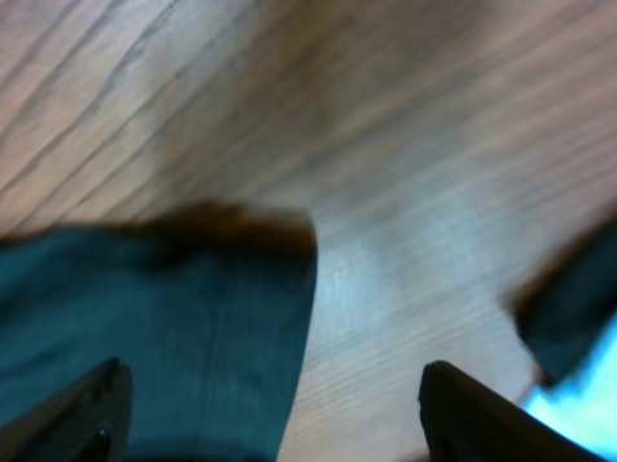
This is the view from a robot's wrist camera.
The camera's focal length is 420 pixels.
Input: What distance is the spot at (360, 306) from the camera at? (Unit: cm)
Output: 15.5 cm
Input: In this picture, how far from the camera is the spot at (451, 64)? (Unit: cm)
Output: 11.2 cm
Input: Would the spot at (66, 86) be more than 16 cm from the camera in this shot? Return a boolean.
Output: false
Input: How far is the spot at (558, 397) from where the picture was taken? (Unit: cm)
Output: 17.1 cm
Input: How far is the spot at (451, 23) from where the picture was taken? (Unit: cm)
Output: 10.7 cm
